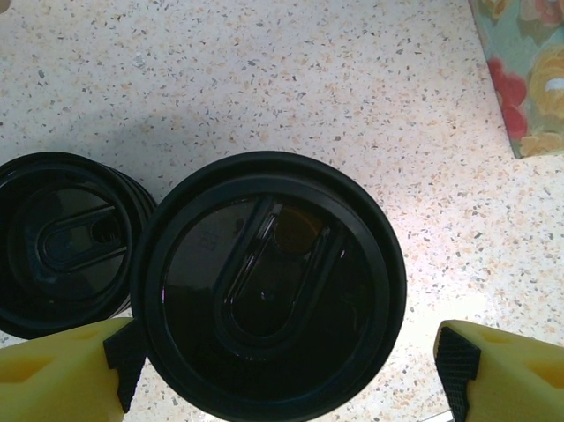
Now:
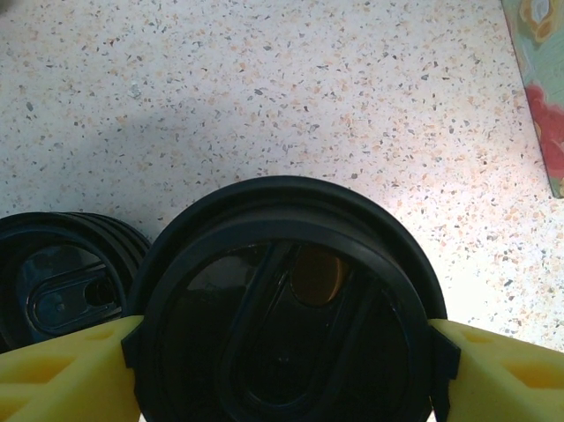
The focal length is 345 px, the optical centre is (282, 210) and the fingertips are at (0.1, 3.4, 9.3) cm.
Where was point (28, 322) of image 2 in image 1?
[38, 258]
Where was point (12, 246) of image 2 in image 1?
[29, 185]
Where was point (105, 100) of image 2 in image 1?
[111, 69]
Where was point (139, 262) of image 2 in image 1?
[147, 211]
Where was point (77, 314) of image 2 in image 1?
[83, 250]
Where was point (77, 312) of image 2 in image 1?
[83, 248]
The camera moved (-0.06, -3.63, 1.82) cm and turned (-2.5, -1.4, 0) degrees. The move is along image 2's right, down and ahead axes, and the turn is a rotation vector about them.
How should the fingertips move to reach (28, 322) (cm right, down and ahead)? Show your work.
In image 1: (38, 258)
Lens distortion: small
Without the rotation = (38, 258) rotated by (2.5, 1.4, 0) degrees = (52, 242)
Shift in y = 242 - 322 = -80 px
Pixels from centre = 242 - 210 = 32 px
Depth = (focal length * move down - pixels from centre * move ahead) / shift = (345 * (-3.63) - 32 * 1.82) / (-80) = (-1252.35 - 58.24) / (-80) = -1310.59 / (-80) = 16.4 cm
Right of the camera = (x - centre x) * depth / focal length = (28 - 282) * 16.4 / 345 = -12.1 cm
Down from the camera = (y - centre y) * depth / focal length = (322 - 210) * 16.4 / 345 = 5.3 cm
From the fingertips = (right, down, depth) - fingertips = (-12.1, 5.3, 16.4) - (0.1, 3.4, 9.3) = (-12.2, 1.9, 7.1) cm
Between the fingers? no
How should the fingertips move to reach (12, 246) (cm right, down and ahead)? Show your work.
In image 1: (29, 185)
Lens distortion: small
Without the rotation = (29, 185) rotated by (2.5, 1.4, 0) degrees = (41, 170)
Shift in y = 170 - 246 = -76 px
Pixels from centre = 170 - 210 = -40 px
Depth = (focal length * move down - pixels from centre * move ahead) / shift = (345 * (-3.63) - (-40) * 1.82) / (-76) = (-1252.35 - (-72.8)) / (-76) = -1179.55 / (-76) = 15.5 cm
Right of the camera ≈ -12.3 cm
Down from the camera ≈ 1.6 cm
From the fingertips = (right, down, depth) - fingertips = (-12.3, 1.6, 15.5) - (0.1, 3.4, 9.3) = (-12.4, -1.8, 6.2) cm
Between the fingers? no
